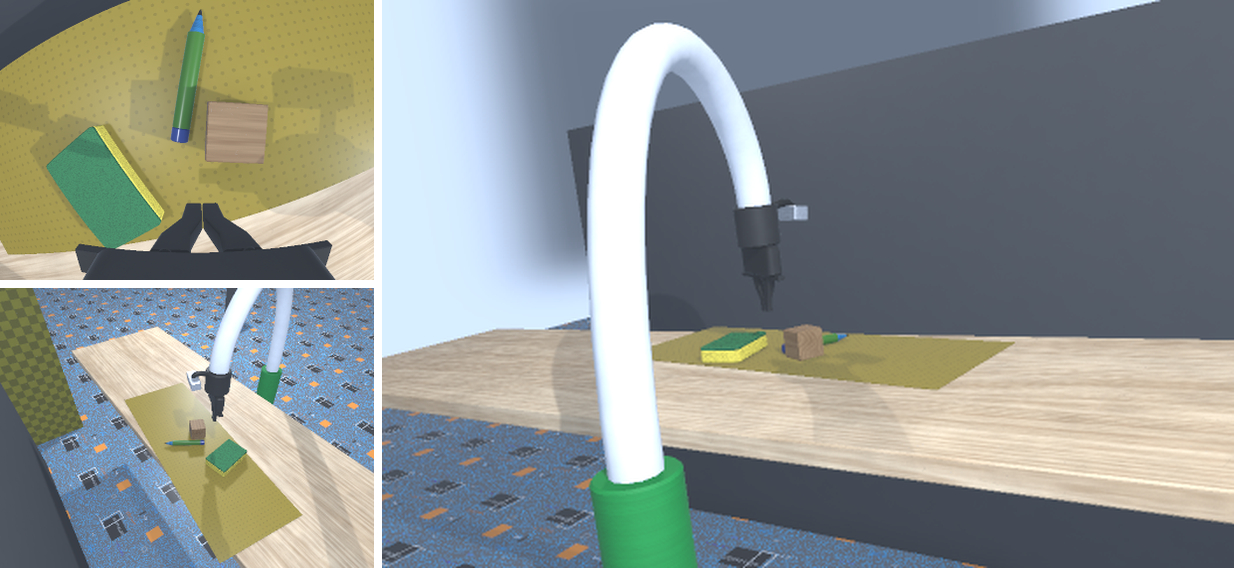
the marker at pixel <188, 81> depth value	20 cm.
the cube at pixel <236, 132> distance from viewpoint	18 cm.
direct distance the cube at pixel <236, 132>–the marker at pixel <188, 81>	6 cm.
